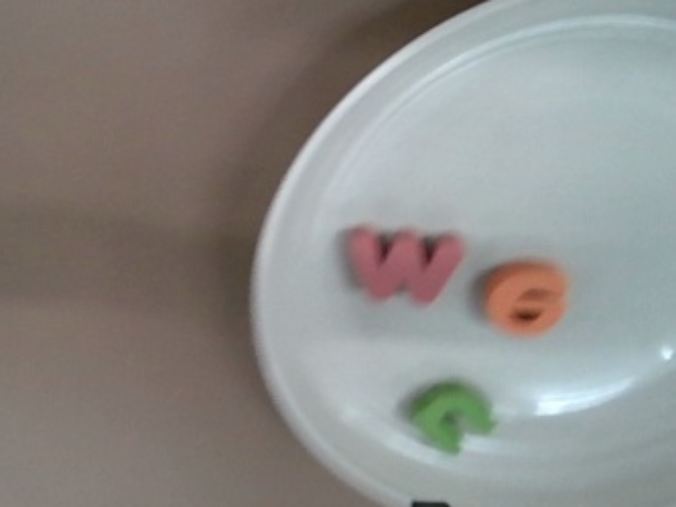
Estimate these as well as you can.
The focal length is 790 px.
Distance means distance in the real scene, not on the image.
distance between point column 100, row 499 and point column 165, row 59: 18.7 cm
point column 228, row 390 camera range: 29.1 cm
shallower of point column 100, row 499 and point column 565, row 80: point column 565, row 80
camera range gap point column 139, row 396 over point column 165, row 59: 6.1 cm
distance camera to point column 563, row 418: 29.7 cm
